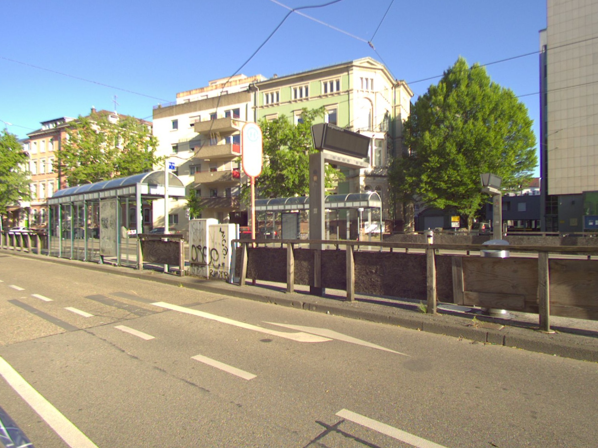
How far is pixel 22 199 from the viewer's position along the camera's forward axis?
6197 cm

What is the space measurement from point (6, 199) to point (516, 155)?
6404cm

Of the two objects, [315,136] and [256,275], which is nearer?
[315,136]

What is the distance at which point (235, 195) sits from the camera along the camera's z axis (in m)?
41.9

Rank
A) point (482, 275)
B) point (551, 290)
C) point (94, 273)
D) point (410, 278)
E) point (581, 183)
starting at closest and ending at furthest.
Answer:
1. point (551, 290)
2. point (482, 275)
3. point (410, 278)
4. point (94, 273)
5. point (581, 183)

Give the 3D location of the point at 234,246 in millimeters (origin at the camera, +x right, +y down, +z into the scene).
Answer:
(-1485, 520, 8939)

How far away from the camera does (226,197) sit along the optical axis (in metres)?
42.9

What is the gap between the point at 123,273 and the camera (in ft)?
36.7

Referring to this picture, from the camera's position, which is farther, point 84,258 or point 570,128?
point 570,128

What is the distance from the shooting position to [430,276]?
5.70m

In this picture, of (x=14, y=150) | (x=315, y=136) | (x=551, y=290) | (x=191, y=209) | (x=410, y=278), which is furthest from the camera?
(x=14, y=150)

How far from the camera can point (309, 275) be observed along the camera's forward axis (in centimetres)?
721

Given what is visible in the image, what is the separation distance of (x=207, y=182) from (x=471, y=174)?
26141 mm

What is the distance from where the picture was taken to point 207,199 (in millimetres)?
43648

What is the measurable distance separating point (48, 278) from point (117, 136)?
4065 cm

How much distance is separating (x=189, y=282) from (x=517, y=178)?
1226 inches

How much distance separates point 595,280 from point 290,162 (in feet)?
91.3

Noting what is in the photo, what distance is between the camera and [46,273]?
1214 cm

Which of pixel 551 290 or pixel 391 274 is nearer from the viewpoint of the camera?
pixel 551 290

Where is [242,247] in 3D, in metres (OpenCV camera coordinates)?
(-1.24, 0.51, 8.55)

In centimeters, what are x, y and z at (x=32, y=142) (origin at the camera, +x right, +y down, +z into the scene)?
(-4217, -1247, 6080)

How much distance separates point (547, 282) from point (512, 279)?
41 centimetres

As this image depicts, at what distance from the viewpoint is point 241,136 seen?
27.1 feet
